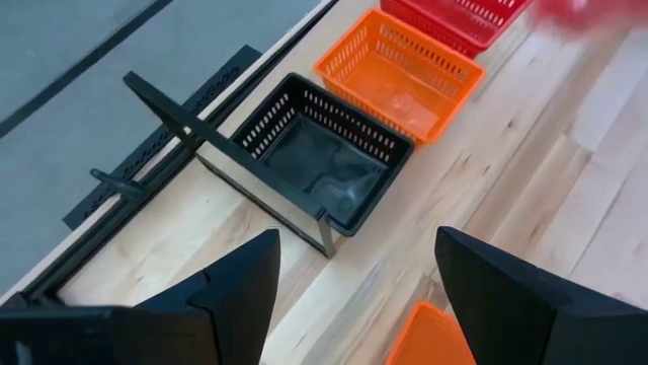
### If this photo were rotated 360 degrees, which side would the red basket @ (x=467, y=23) be on, left or right?
Right

### Cutting the print down the middle and keeping only the right piece, would you still have most of the red basket @ (x=467, y=23)?
Yes

